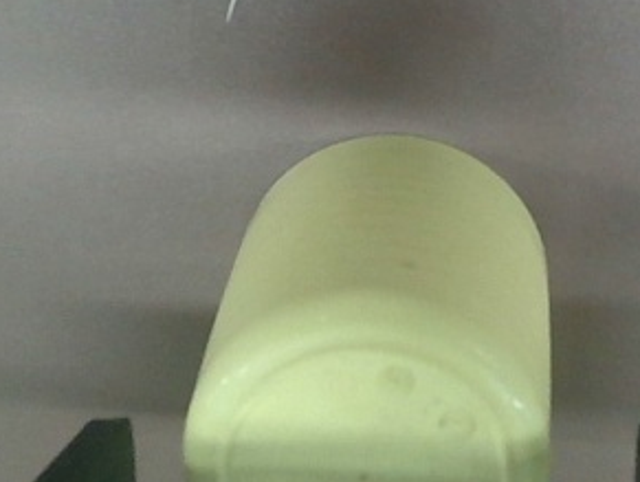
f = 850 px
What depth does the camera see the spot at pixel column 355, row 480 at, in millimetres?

132 mm.

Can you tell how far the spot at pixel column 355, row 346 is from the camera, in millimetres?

125 mm.

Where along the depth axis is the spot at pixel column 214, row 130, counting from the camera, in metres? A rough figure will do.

0.21 m.

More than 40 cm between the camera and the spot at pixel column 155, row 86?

Nope.

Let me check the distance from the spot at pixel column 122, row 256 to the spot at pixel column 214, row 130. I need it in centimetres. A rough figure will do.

4 cm.

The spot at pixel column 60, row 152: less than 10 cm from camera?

Nope.

